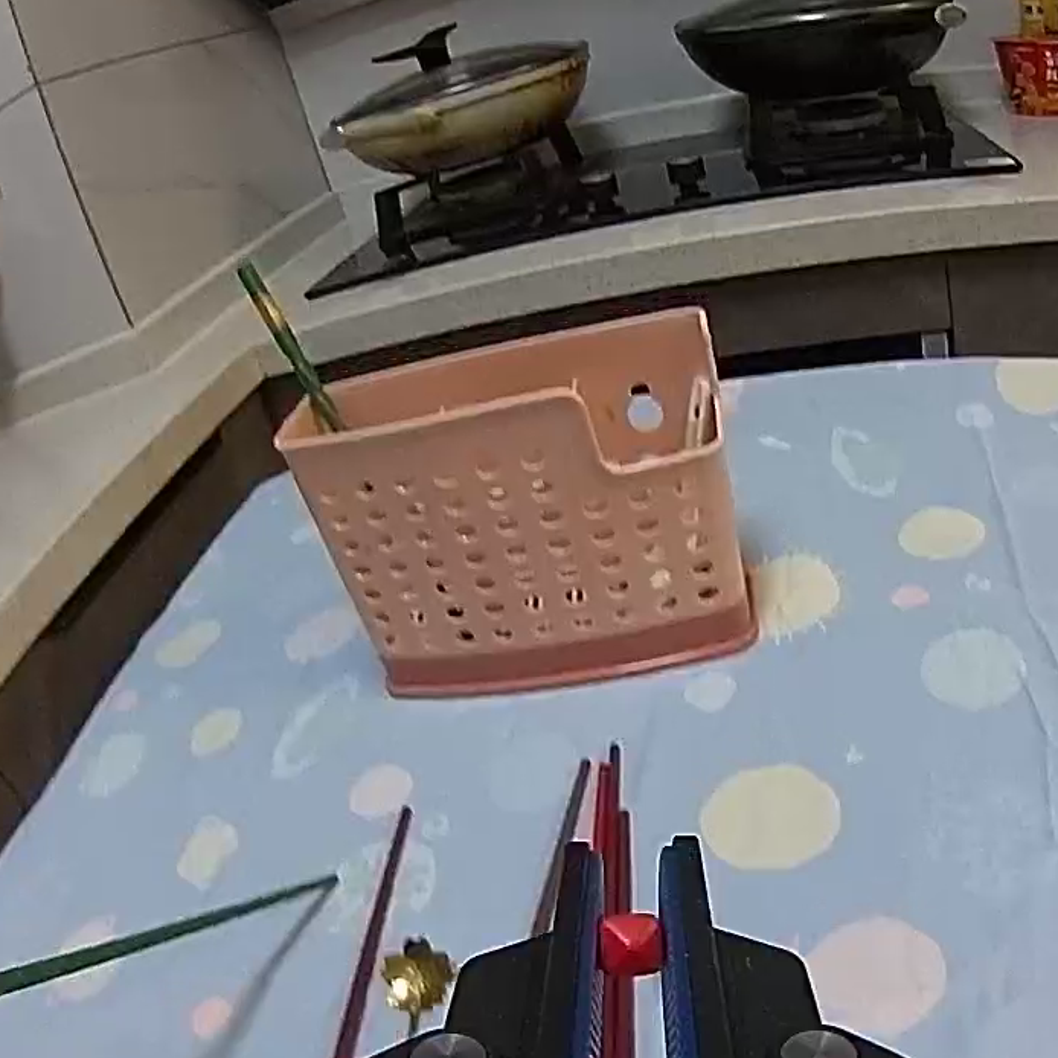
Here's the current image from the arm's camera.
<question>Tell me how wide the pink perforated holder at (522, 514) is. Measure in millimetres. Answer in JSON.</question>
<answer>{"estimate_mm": 180}</answer>
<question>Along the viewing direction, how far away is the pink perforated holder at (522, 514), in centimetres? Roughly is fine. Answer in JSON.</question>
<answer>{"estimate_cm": 39}</answer>
